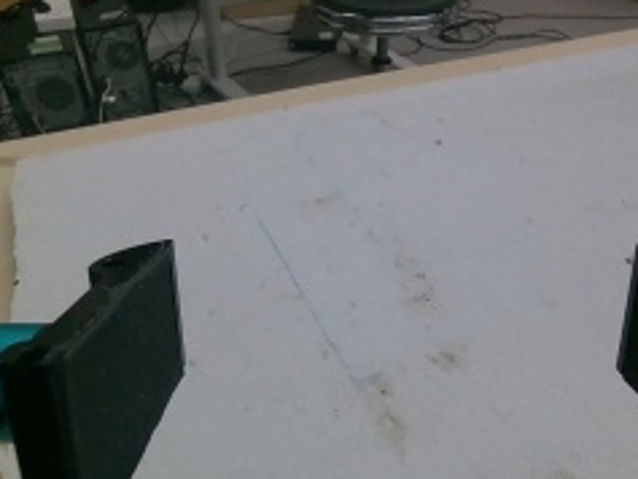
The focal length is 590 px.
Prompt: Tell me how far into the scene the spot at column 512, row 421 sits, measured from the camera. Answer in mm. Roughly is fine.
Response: 235 mm

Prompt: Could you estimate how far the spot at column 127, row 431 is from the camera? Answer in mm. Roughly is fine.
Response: 80 mm

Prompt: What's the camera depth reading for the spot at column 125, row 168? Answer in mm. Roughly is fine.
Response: 394 mm

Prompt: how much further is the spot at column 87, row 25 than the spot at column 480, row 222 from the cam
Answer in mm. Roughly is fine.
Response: 1172 mm

